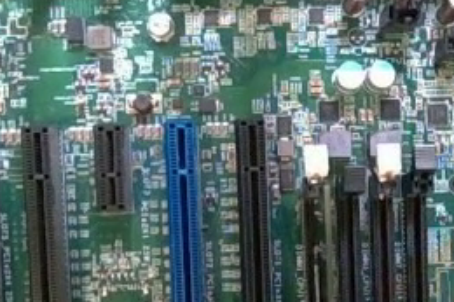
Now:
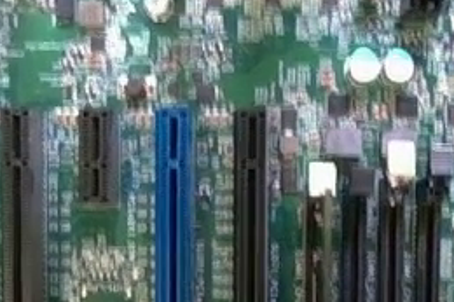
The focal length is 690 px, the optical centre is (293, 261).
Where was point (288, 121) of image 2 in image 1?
[284, 127]
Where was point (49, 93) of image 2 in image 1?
[63, 111]
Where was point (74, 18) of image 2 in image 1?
[83, 42]
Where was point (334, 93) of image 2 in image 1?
[324, 100]
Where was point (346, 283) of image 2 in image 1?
[344, 272]
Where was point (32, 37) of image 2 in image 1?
[46, 61]
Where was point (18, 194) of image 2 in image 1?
[41, 205]
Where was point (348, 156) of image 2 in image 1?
[340, 156]
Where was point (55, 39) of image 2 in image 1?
[66, 61]
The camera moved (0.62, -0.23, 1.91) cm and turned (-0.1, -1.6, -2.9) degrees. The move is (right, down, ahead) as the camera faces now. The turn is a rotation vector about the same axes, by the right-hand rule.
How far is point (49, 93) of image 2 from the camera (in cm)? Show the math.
In image 1: (63, 111)
Lens distortion: small
With the camera's turn undone = (63, 111) rotated by (0.1, 1.6, 2.9) degrees = (92, 100)
Parallax in x = 92 - 49 = 43 px
Pixels from centre = 92 - 293 = -201 px
Depth = (focal length * move right - pixels from centre * move ahead) / parallax = (690 * 0.62 - (-201) * 1.91) / 43 = (427.8 - (-383.91)) / 43 = 811.71 / 43 = 18.9 cm
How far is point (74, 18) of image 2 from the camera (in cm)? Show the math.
In image 1: (83, 42)
Lens distortion: small
With the camera's turn undone = (83, 42) rotated by (0.1, 1.6, 2.9) degrees = (115, 33)
Parallax in x = 115 - 74 = 41 px
Pixels from centre = 115 - 293 = -178 px
Depth = (focal length * move right - pixels from centre * move ahead) / parallax = (690 * 0.62 - (-178) * 1.91) / 41 = (427.8 - (-339.98)) / 41 = 767.78 / 41 = 18.7 cm
